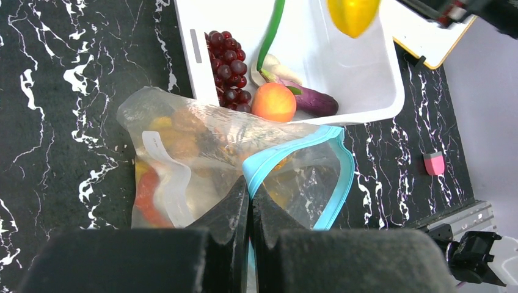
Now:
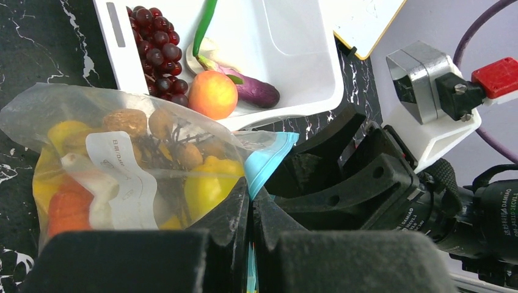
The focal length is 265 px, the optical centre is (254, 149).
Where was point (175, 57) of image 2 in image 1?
[241, 71]
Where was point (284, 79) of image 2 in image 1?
[343, 90]
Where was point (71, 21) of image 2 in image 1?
[162, 46]
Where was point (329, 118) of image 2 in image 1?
[393, 130]
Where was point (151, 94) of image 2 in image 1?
[220, 103]
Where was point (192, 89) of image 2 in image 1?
[254, 99]
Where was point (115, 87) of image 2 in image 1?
[191, 97]
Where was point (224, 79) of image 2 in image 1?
[284, 90]
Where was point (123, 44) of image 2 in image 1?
[200, 61]
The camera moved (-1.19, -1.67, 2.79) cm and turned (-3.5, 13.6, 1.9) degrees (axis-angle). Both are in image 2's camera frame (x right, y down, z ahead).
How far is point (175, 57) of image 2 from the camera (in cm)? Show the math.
Same point in image 1: (241, 71)
Lens distortion: small
Without the rotation = (241, 71) rotated by (3.5, -13.6, -1.9) degrees = (172, 51)
Parallax in y = 51 − 57 = -6 px, too small to triangulate
Estimated depth ≈ 33.4 cm
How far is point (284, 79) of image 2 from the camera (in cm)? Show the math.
Same point in image 1: (343, 90)
Lens distortion: small
Without the rotation = (343, 90) rotated by (3.5, -13.6, -1.9) degrees = (276, 74)
Parallax in x = 276 − 284 = -8 px, too small to triangulate
Estimated depth ≈ 46.8 cm
